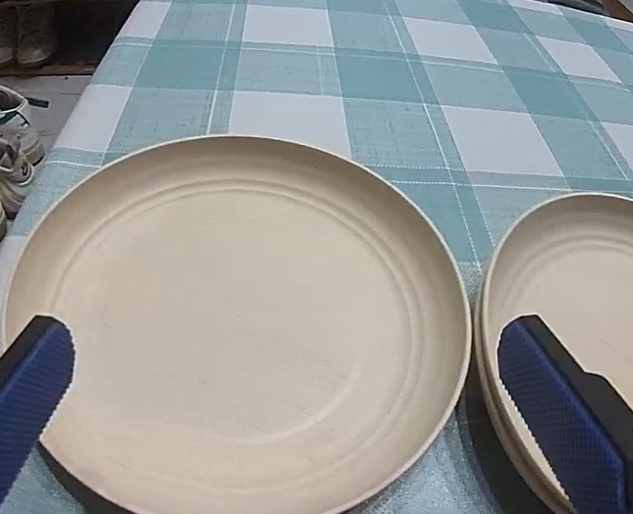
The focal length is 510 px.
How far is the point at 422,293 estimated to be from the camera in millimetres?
236

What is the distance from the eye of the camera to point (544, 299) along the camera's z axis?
0.239m

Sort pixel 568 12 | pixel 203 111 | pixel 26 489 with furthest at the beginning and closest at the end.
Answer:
pixel 568 12 → pixel 203 111 → pixel 26 489

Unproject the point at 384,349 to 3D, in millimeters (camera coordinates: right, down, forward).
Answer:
(30, 42, 223)

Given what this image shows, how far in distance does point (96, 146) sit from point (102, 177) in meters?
0.065

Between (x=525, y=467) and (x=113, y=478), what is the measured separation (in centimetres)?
14.7

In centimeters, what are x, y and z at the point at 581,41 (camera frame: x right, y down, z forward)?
(30.4, -22.9, 48.0)

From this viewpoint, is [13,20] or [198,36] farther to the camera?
[13,20]

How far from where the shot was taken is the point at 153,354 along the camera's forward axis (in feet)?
0.678

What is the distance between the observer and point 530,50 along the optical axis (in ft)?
1.440

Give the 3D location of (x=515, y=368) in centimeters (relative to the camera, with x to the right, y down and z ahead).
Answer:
(4.5, 2.7, 10.9)

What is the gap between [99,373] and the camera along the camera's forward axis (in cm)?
19.6

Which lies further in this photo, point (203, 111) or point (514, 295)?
point (203, 111)

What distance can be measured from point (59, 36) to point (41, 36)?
89 millimetres

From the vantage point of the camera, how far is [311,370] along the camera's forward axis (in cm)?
21.5

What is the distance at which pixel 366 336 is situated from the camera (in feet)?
0.747

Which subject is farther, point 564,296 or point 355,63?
point 355,63

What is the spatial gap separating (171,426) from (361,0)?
1.437ft

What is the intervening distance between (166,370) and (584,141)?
13.21 inches

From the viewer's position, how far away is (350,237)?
0.846 feet

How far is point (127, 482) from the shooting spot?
16.3cm

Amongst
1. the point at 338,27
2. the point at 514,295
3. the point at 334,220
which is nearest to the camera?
the point at 514,295

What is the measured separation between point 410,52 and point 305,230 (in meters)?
0.231
